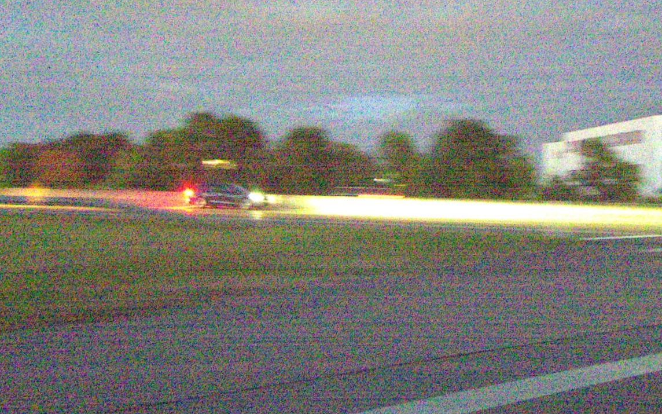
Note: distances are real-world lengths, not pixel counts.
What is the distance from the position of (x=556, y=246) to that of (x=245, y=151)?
57759 millimetres

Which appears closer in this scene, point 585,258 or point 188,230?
point 585,258

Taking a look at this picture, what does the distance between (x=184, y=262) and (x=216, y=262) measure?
546mm

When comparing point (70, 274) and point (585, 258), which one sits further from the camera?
point (585, 258)

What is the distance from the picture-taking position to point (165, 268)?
8399mm

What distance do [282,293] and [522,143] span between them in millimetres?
75569

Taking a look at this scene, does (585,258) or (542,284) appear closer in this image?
(542,284)

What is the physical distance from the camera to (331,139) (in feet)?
212

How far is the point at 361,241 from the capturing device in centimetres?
1309

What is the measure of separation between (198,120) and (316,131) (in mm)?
21629

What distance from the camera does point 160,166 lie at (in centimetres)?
7666

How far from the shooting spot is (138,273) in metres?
8.16

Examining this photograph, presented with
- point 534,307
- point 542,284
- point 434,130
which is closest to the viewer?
point 534,307

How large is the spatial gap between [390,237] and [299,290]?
7.19 meters

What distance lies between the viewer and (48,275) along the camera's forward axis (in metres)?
7.98

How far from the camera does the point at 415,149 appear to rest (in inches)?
2326

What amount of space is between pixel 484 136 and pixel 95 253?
1975 inches

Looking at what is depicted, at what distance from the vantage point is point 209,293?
675 centimetres

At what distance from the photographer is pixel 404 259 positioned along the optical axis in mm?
9944

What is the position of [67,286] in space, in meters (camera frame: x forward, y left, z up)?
(7.14, 3.10, -0.91)

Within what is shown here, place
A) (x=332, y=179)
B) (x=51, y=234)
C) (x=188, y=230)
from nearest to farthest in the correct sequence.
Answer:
(x=51, y=234) → (x=188, y=230) → (x=332, y=179)

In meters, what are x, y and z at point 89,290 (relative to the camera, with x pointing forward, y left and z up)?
(6.68, 2.67, -0.90)

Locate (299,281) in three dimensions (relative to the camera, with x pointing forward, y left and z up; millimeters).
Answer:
(7663, 402, -947)
